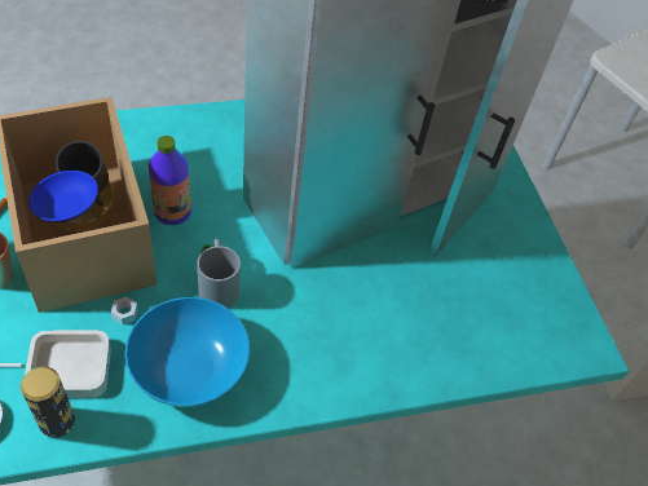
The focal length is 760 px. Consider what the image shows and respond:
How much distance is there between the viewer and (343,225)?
1340 mm

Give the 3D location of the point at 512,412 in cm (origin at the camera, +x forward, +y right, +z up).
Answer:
(201.4, 49.9, -44.9)

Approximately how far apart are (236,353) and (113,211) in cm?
38.7

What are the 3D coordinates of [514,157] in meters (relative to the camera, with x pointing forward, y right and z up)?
(1.593, 0.395, 0.178)

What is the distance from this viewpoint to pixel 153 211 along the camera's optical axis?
4.635 ft

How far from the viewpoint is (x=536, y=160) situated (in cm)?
260.1

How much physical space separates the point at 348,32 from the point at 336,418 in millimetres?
586

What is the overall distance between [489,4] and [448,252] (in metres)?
0.465

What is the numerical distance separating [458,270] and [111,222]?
640 millimetres

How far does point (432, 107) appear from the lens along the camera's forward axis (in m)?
1.144

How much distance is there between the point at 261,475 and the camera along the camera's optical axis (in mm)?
1843

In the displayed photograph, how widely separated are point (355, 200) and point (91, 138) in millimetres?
502

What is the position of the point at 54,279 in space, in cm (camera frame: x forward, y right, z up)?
(120.6, -43.0, -5.9)

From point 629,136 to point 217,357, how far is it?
79.69 inches

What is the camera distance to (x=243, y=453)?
1.872 m

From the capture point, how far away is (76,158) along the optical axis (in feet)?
4.472

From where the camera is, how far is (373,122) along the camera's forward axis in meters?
1.157

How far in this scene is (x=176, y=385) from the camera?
3.930 feet
